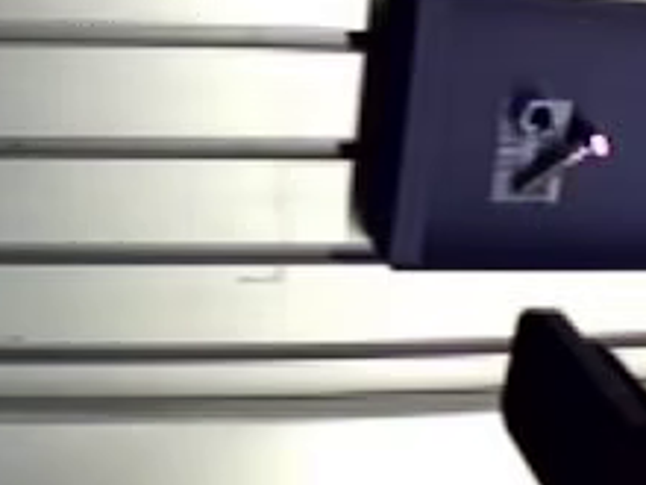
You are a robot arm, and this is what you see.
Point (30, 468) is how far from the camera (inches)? Point (30, 468) sits about 20.3 in away.
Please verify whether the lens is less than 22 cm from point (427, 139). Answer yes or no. No.
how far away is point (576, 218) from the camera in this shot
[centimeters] Somewhere near 55.0 cm.
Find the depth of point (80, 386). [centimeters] About 52.0 cm.
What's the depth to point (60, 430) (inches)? 20.1 in, roughly.
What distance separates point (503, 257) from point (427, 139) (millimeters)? Somewhere around 86 mm.
